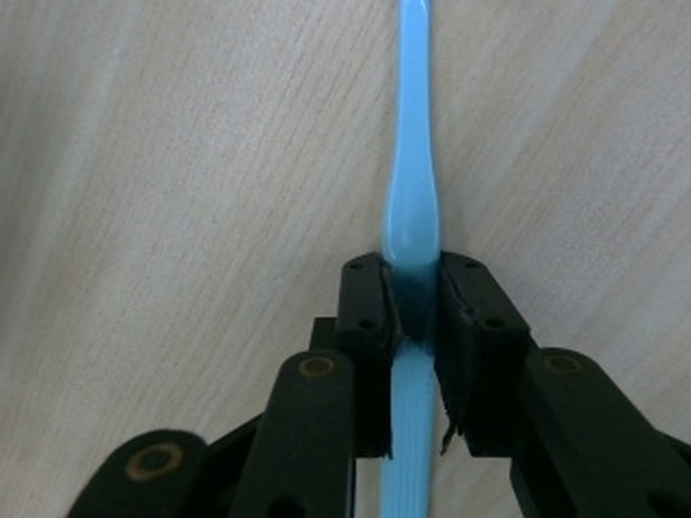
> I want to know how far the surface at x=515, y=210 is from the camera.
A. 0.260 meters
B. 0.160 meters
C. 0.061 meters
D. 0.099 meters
D.
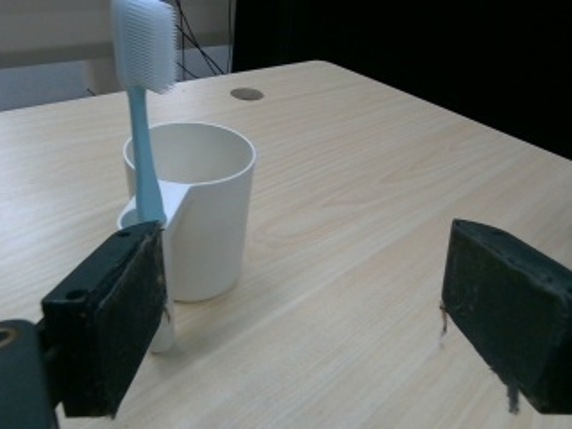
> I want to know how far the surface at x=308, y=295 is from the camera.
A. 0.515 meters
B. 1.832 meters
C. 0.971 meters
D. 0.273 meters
D.
